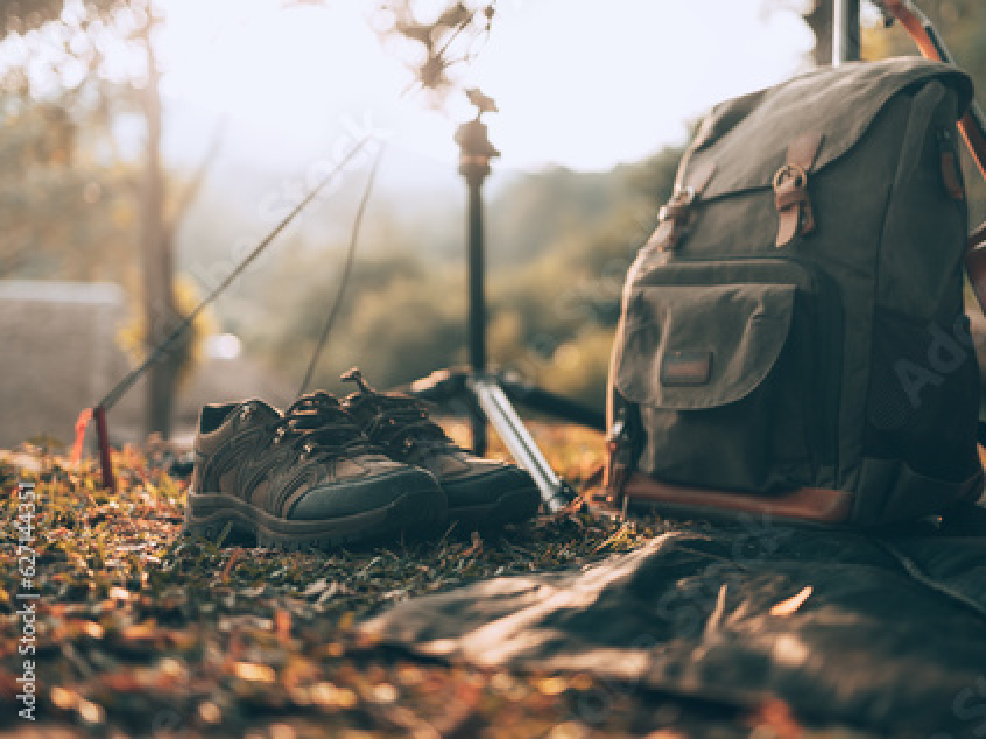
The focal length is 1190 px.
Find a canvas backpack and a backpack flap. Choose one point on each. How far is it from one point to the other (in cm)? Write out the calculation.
Canvas backpack: at (805, 311), depth ~ 115.5 cm
Backpack flap: at (791, 138), depth ~ 124.2 cm
Gap in the image plane ~ 18.3 cm
Depth gap = 124.2 - 115.5 = 8.7 cm
Straight-line distance = sqrt(gap in the image plane**2 + depth gap**2) = sqrt(18.3**2 + 8.7**2) = 20.3 cm
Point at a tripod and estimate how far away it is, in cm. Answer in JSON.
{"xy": [479, 376], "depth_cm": 153.4}
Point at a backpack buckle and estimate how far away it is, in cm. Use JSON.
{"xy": [791, 203], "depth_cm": 119.0}
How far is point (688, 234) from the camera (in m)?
1.31
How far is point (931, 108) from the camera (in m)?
1.15
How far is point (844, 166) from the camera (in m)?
1.18
